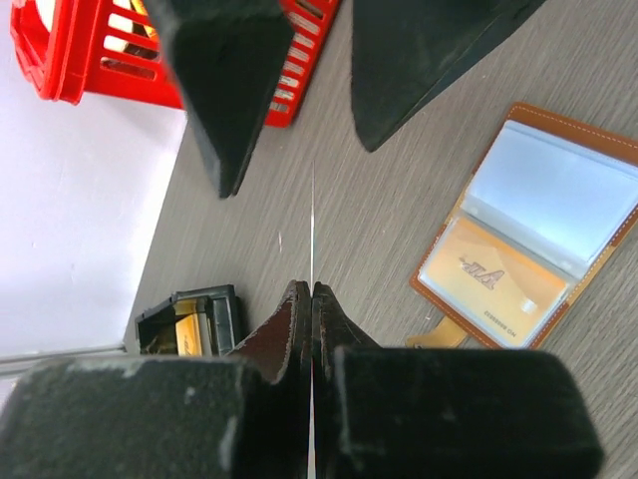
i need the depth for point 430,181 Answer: 0.320 metres
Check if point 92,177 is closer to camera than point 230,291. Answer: No
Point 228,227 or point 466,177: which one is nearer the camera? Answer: Point 466,177
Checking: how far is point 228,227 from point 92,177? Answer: 0.279 metres
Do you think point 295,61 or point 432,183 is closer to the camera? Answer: Point 432,183
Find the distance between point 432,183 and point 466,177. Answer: 0.028 metres
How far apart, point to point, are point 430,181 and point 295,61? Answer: 0.199 metres
